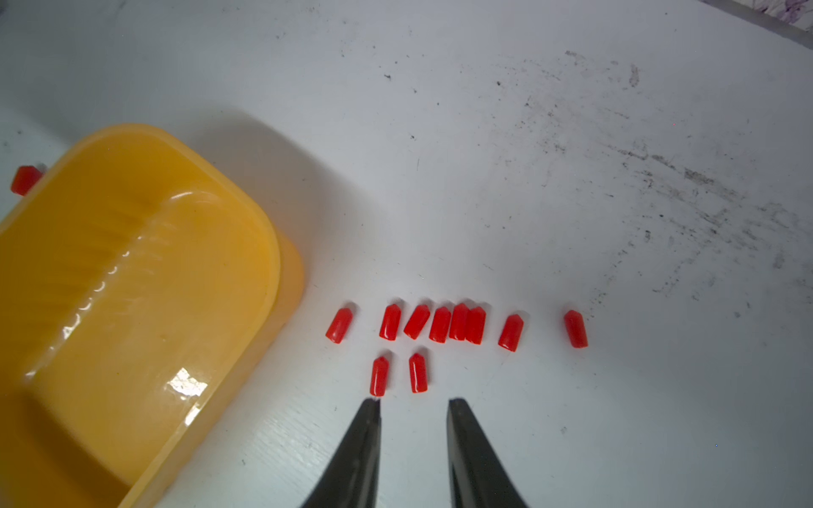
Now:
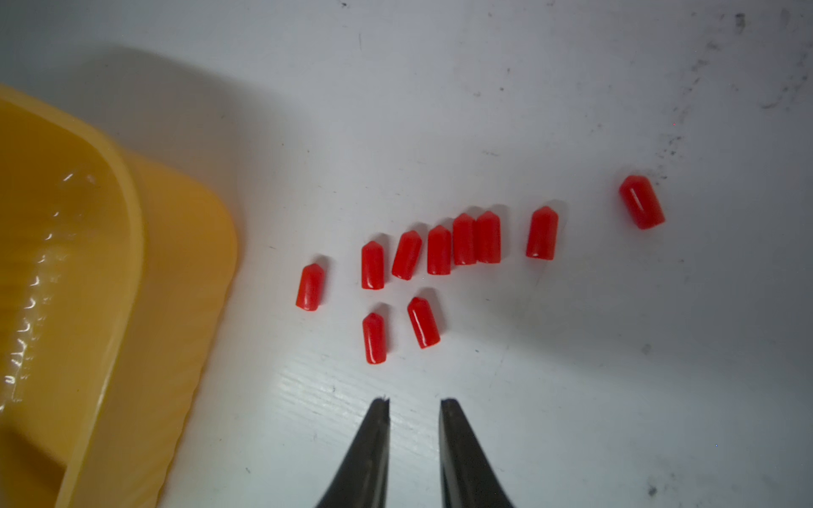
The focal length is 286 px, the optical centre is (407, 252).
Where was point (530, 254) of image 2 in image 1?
[500, 344]
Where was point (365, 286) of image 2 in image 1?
[381, 335]
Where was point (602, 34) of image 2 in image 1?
[570, 214]
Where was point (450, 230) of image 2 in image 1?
[451, 312]
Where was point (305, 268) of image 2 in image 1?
[340, 310]
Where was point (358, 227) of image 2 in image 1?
[384, 290]
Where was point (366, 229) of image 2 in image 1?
[390, 292]
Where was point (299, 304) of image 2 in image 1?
[328, 335]
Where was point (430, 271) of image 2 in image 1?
[431, 337]
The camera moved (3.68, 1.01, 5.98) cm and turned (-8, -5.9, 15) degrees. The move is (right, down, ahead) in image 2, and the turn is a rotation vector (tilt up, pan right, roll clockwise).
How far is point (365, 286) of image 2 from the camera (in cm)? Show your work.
Same point in image 1: (381, 335)
Lens distortion: small
Corrected for the turn = (381, 335) rotated by (8, 5.9, -15) degrees = (427, 293)
Shift in x = 427 − 365 = 62 px
Pixels from centre = 427 − 407 = 20 px
Depth = (focal length × move right − pixels from centre × move ahead) ÷ shift = (286 × 3.68 − 20 × 5.98) ÷ 62 = (1052.48 − 119.6) ÷ 62 = 932.88 ÷ 62 = 15.0 cm
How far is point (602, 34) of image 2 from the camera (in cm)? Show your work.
Same point in image 1: (570, 214)
Lens distortion: small, but non-square pixels can throw off triangulation
Depth ≈ 14.4 cm
